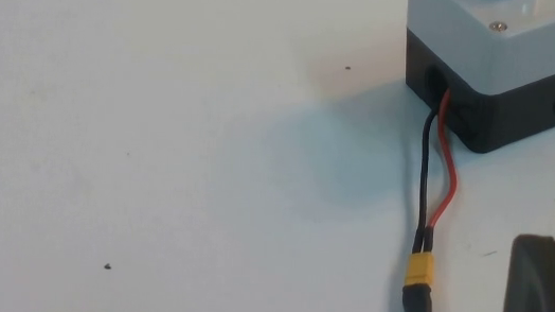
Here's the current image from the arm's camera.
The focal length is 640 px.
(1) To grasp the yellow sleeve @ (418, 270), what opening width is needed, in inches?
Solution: The yellow sleeve @ (418, 270): about 0.4in.
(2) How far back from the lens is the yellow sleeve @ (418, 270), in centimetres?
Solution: Around 25.4cm.
